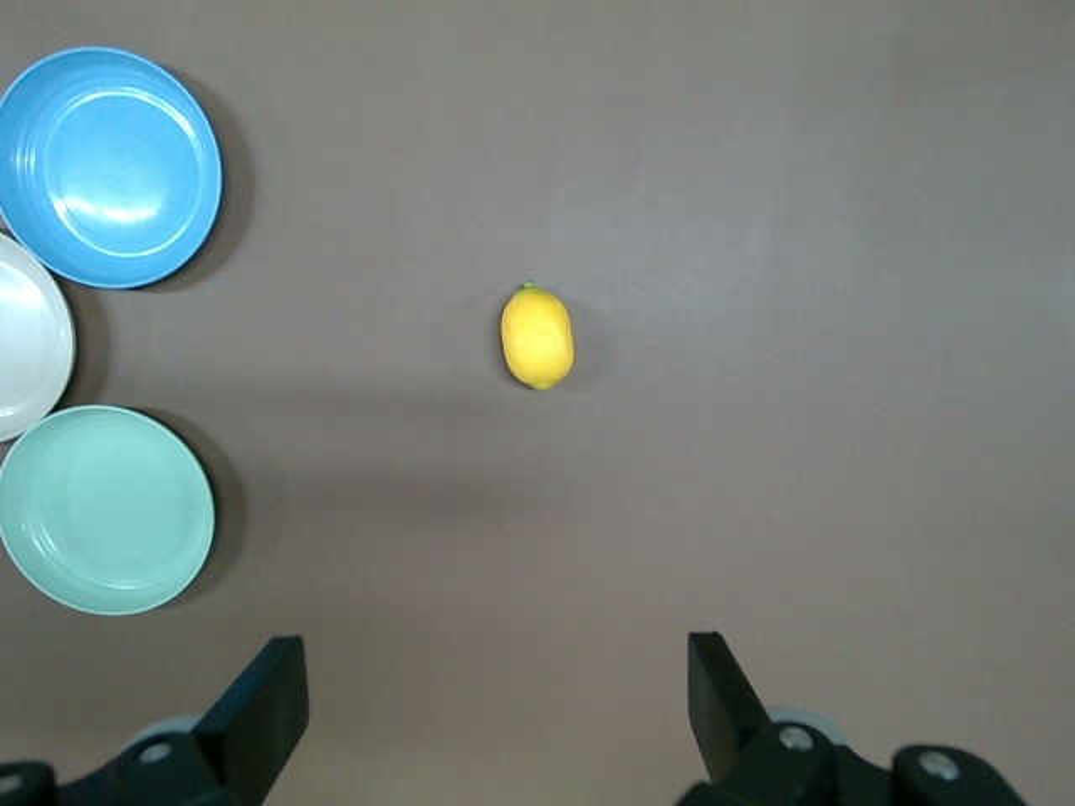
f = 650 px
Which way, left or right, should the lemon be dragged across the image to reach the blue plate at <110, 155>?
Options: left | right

left

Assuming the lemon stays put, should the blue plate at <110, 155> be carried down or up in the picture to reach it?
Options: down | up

down

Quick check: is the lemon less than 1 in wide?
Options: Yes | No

No

